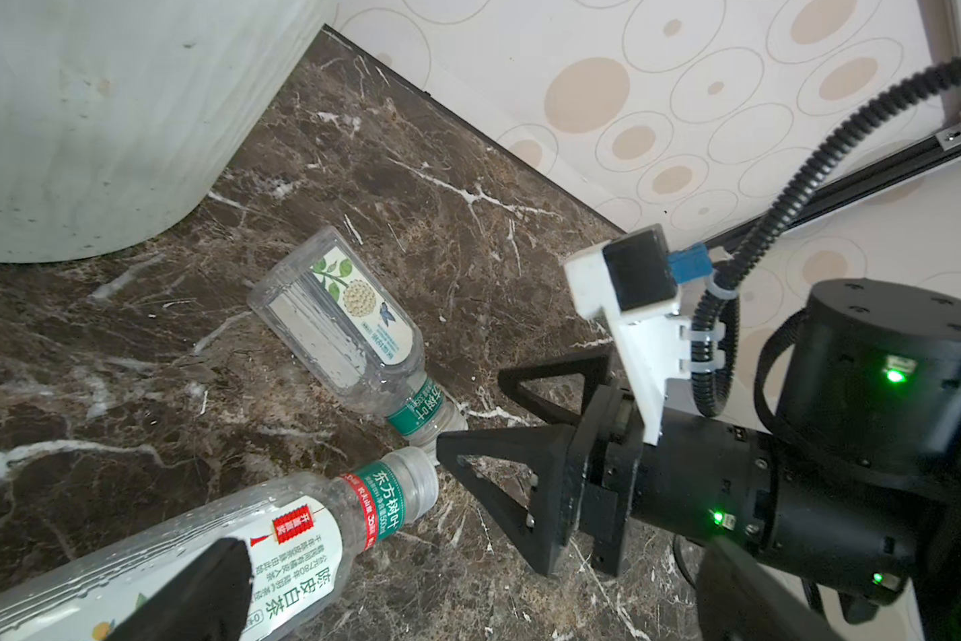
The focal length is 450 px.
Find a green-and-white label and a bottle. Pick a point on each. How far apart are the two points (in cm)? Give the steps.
Green-and-white label: pixel (420, 408), depth: about 29.9 cm
Bottle: pixel (322, 301), depth: about 26.3 cm
Gap in the image plane: about 8.4 cm
Depth gap = 29.9 - 26.3 = 3.6 cm
Straight-line distance = sqrt(gap in the image plane^2 + depth gap^2) = sqrt(8.4^2 + 3.6^2) = 9.1 cm
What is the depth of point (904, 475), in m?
0.169
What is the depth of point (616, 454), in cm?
19.7
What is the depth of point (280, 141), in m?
0.349
